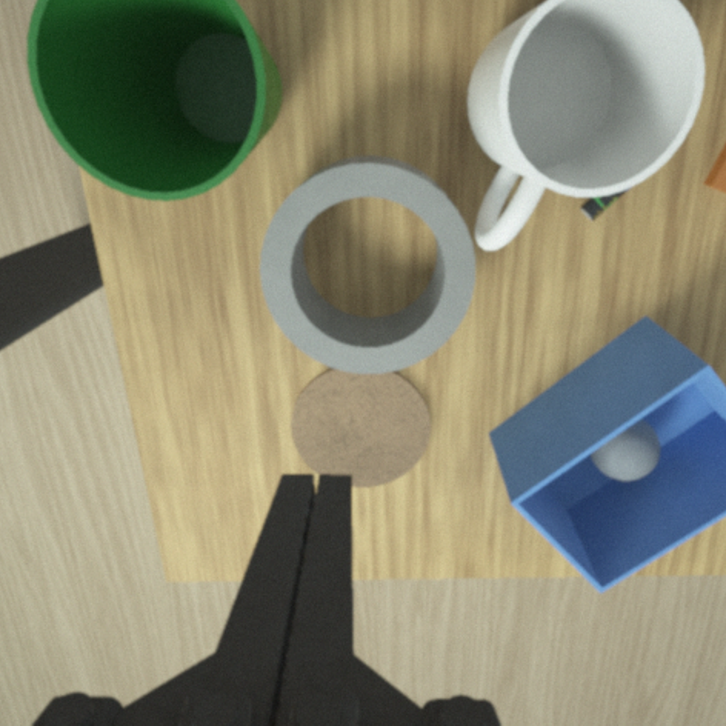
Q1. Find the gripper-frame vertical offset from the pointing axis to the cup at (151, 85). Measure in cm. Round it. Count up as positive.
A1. 9

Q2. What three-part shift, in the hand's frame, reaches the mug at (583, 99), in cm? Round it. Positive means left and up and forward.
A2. [-12, 9, 23]

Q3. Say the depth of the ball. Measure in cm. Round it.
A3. 34

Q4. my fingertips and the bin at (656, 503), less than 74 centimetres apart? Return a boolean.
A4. true

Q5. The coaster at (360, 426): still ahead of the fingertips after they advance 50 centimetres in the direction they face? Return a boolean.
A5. false

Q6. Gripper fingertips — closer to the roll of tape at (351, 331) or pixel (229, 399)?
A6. roll of tape

